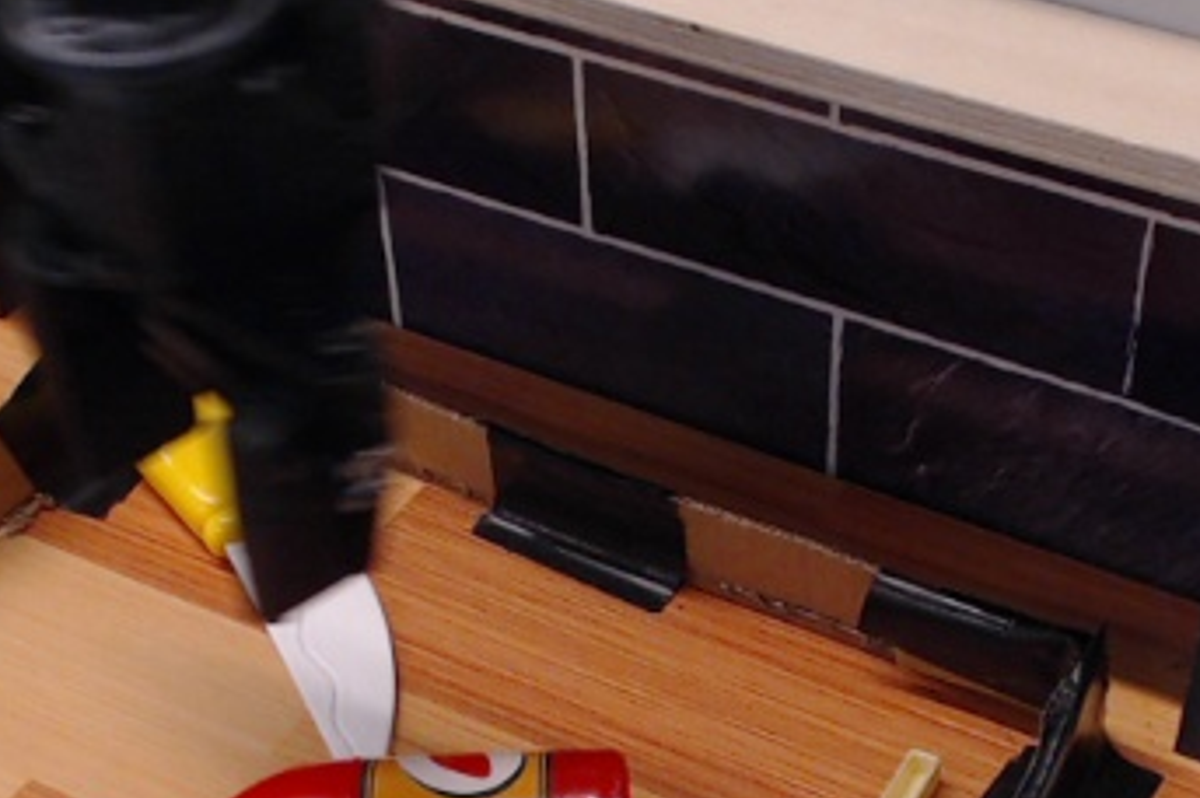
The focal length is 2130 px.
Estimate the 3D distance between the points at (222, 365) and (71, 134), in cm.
4.5
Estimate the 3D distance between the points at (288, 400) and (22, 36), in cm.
6.9
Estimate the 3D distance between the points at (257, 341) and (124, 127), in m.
0.038
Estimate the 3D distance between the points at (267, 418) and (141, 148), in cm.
4.7
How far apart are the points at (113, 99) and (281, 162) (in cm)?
3.3
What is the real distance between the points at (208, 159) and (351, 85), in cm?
2.9
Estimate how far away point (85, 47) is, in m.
0.317
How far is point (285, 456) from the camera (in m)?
0.353
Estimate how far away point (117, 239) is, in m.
0.355
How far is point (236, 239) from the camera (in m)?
0.355
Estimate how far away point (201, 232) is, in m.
0.349
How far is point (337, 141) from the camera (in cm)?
35.9
